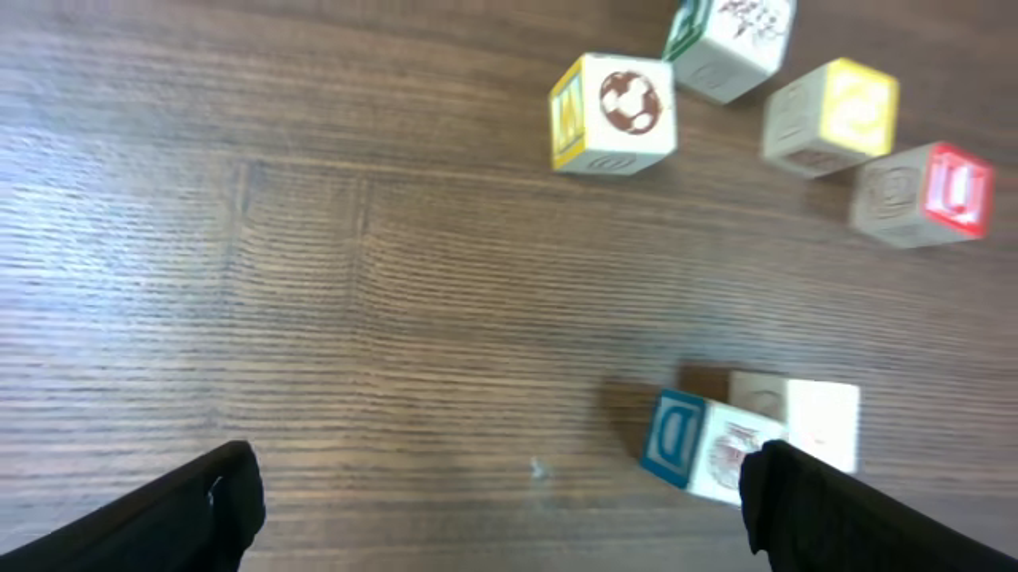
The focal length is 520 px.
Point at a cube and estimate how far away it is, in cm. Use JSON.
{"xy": [613, 94], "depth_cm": 15.7}
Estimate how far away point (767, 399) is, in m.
0.177
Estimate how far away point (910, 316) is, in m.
0.223
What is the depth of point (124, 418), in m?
0.146
